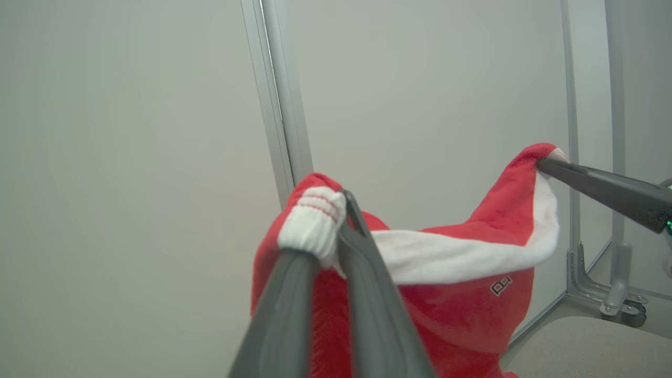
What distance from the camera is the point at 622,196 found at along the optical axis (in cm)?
17.9

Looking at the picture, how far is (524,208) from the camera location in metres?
0.199

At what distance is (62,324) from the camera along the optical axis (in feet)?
0.936

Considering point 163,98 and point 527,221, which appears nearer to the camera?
point 527,221

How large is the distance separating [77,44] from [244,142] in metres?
0.216

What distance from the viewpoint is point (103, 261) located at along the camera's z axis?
30.2 centimetres

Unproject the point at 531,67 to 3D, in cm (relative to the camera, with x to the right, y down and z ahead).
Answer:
(57.0, -34.1, 73.0)

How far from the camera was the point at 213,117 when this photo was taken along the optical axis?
0.351 metres

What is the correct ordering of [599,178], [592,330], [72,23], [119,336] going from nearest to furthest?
1. [599,178]
2. [72,23]
3. [119,336]
4. [592,330]

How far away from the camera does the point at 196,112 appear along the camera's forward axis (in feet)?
1.115

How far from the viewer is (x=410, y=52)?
49.9cm

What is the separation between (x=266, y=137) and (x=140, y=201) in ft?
0.600

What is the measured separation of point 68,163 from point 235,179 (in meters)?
0.187

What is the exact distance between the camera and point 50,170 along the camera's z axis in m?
0.273

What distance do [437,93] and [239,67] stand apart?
1.297ft

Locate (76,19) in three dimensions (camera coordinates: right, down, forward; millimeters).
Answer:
(-297, -189, 272)

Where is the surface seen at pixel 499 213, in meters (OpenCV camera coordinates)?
(0.128, 0.023, 0.199)

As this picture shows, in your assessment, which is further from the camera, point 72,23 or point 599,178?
point 72,23

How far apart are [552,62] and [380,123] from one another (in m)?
0.731

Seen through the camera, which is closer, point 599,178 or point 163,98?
point 599,178

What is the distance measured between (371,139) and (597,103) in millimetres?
994

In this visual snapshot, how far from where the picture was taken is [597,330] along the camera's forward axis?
0.439 meters

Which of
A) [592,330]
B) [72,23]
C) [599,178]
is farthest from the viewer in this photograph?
[592,330]
